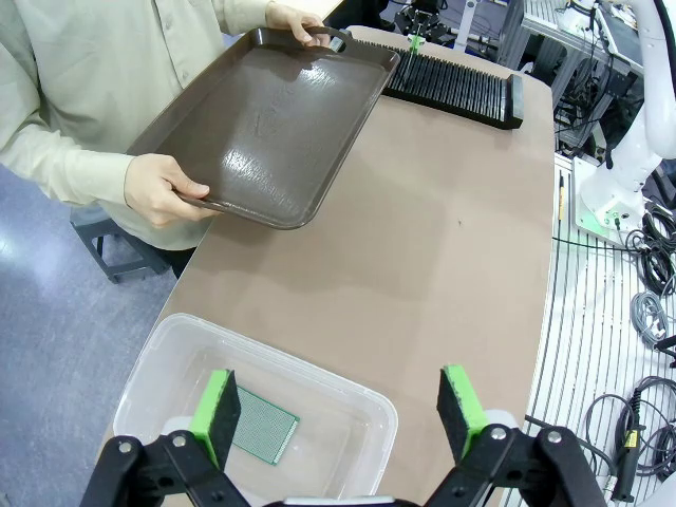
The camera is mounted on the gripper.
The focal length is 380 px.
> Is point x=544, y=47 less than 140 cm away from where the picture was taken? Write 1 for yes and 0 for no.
0
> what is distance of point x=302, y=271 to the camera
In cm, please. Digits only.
60.6
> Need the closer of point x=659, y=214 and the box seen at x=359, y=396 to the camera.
box seen at x=359, y=396
